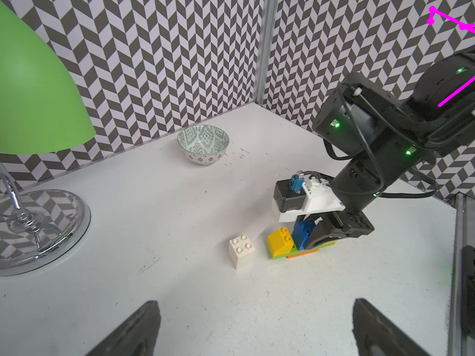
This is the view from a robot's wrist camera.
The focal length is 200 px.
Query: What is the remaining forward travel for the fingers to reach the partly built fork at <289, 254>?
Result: 19.2 cm.
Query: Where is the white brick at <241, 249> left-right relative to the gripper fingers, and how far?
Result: Left 0.3 cm.
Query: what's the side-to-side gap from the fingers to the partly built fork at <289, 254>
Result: Right 7.7 cm.
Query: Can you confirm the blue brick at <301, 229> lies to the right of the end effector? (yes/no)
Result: Yes.
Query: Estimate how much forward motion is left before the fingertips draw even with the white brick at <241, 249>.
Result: 17.1 cm.
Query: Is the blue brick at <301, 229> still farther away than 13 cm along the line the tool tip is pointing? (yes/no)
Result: Yes.
